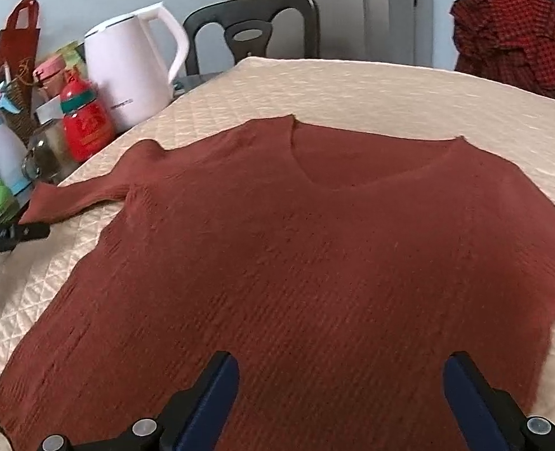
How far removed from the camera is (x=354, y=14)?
0.961m

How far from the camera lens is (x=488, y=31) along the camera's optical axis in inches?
27.27

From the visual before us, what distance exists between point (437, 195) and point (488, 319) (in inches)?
4.43

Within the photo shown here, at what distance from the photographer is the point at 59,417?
5.88 inches

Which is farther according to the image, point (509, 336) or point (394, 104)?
point (394, 104)

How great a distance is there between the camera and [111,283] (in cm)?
22.8

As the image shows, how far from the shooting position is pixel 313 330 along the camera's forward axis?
170mm

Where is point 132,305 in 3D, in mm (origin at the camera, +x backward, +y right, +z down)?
(-206, -96, 49)

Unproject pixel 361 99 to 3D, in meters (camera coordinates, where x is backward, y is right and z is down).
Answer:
(-0.442, 0.108, -0.176)

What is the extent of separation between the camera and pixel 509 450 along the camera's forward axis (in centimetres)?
4.9

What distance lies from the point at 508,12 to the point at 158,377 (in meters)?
1.026

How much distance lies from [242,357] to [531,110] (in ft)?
1.631

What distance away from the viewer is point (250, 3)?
780 millimetres

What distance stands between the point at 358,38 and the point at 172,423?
1190 mm

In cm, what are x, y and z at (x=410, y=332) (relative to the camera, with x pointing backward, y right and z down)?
(-15.7, 6.6, 5.3)

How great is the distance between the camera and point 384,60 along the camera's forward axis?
102.3 centimetres

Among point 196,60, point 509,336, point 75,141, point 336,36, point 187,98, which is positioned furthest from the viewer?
point 336,36

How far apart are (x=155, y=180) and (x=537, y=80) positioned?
0.905m

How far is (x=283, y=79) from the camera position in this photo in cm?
57.1

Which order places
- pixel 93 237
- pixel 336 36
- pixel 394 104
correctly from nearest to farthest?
pixel 93 237, pixel 394 104, pixel 336 36

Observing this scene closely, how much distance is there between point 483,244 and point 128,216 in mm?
284

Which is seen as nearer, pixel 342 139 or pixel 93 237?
pixel 93 237

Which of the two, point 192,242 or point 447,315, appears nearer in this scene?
point 447,315
